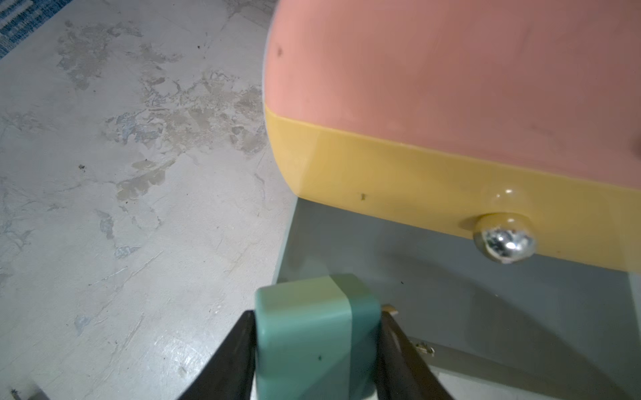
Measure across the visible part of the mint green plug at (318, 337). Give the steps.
True span: about 4.4 cm
Edge pixels: (256, 337), (378, 337)
Span in pixels = 378 - 256 = 122 px
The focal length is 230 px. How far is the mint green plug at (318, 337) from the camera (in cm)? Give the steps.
Distance = focal length * true span / span in pixels = 230 * 4.4 / 122 = 8.3 cm
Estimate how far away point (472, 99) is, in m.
0.053
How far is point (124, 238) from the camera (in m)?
0.253
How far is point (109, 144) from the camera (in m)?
0.290
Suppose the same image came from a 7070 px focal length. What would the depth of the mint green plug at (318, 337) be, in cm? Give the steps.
Distance = focal length * true span / span in pixels = 7070 * 4.4 / 122 = 255.0 cm
